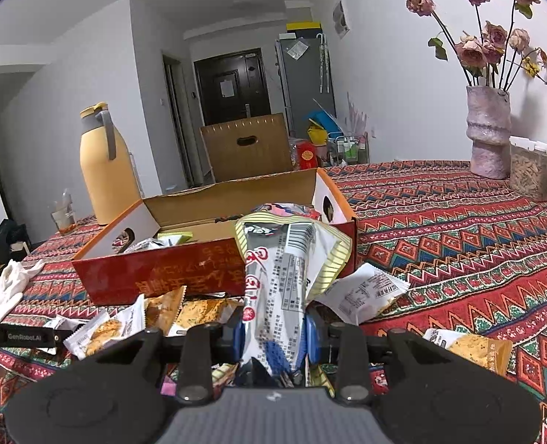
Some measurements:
**Question:** I need the actual distance from the silver snack packet seen at (278, 288) to the red box seen at (157, 273), not the on-screen one. [inches] Tell me briefly.
**Answer:** Looks like 7.4 in.

**Question:** Give me the depth of the spot at (294, 332). [inches] Tell me briefly.
**Answer:** 4.3 in from the camera.

**Question:** Give an estimate of the distance between the spot at (249, 172) and the spot at (333, 92). [inches] Tell me briefly.
**Answer:** About 83.0 in, straight-line.

**Question:** What depth does the camera see the spot at (347, 90) at? [inches] Tell me briefly.
**Answer:** Estimated at 88.6 in.

**Question:** The red box seen at (157, 273) or the silver snack packet seen at (278, 288), which one's closer? Tell me briefly.
**Answer:** The silver snack packet is the nearer one.

**Question:** Could you estimate how far the spot at (128, 410) is from the camera? [inches] Tell me briefly.
**Answer:** Its depth is about 1.6 in.

**Question:** Quick one: depth of the spot at (379, 305)? [inches] Tell me briefly.
**Answer:** Roughly 8.5 in from the viewpoint.

